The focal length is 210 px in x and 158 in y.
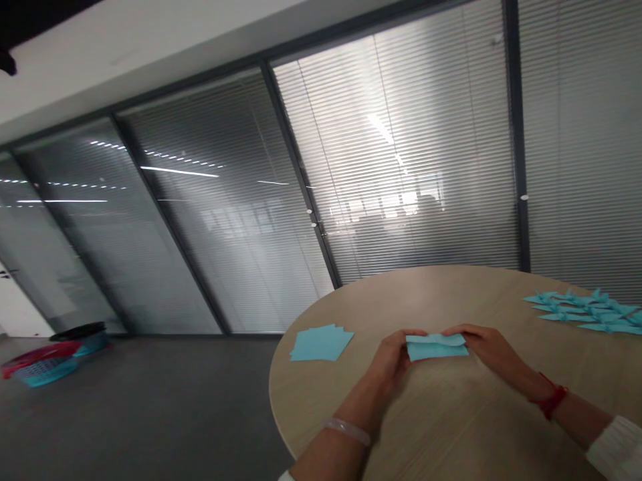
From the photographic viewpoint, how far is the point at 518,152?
2.537ft

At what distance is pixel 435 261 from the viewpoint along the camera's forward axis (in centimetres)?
111.5

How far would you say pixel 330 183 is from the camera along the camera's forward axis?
1246 millimetres

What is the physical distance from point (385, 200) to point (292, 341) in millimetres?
928

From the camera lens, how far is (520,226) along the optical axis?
2.833 feet

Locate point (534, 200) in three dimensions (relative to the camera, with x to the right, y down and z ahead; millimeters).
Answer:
(990, -254, 784)

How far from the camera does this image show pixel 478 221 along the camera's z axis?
934 millimetres

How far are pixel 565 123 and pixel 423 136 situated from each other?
1.943 ft

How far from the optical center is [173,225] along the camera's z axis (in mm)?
1958

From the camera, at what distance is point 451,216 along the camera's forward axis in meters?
1.01

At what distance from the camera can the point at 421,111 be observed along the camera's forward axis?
91.8 centimetres

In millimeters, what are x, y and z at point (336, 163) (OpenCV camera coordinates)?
(89, -558, 1188)

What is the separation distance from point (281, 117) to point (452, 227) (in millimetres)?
1189

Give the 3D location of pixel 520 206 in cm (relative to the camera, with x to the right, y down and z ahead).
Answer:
(95.2, -22.6, 82.7)

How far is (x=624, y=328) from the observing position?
282 millimetres

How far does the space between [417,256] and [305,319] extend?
84.8 cm
